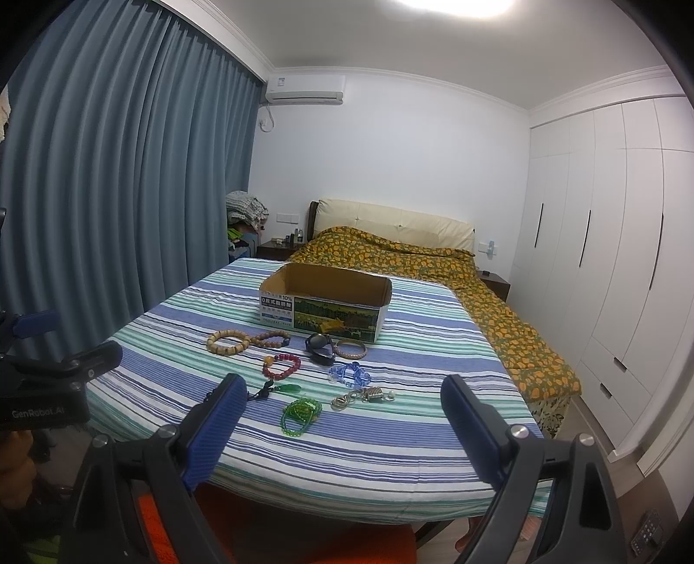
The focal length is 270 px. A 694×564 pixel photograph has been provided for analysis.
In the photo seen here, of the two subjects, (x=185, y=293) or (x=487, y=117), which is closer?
(x=185, y=293)

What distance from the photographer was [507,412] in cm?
39.2

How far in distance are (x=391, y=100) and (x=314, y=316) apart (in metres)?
2.594

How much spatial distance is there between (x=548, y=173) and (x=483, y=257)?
122.5cm

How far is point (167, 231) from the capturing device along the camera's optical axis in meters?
1.522

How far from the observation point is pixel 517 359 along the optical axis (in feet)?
3.567

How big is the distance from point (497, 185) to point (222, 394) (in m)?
2.995

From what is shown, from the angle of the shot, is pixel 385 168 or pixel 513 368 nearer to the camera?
pixel 513 368

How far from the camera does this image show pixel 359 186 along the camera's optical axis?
100.34 inches

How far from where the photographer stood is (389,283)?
0.697m

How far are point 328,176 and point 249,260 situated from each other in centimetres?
186.3

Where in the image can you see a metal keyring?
[364, 395]

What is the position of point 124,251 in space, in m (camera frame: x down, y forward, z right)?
(-0.282, 1.175, -1.290)

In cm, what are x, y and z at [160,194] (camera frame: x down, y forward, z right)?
(-71.7, 142.0, -124.6)

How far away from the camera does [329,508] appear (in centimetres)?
25.6

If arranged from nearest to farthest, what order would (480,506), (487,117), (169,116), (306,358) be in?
(480,506) < (306,358) < (169,116) < (487,117)

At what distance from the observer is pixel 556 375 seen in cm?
95.1

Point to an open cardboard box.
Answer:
(325, 299)

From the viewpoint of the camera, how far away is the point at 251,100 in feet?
7.075
